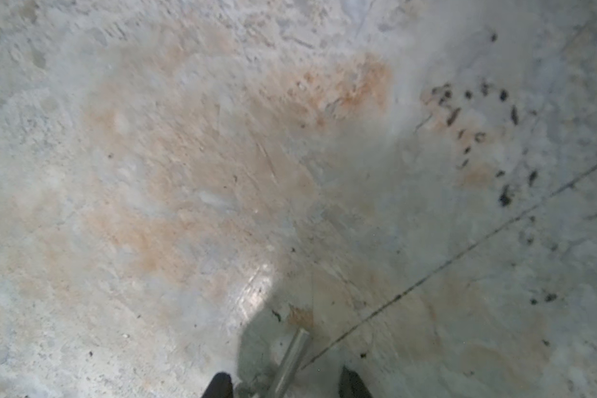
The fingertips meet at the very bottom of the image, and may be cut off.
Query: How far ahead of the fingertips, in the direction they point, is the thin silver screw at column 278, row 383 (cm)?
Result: 0.5 centimeters
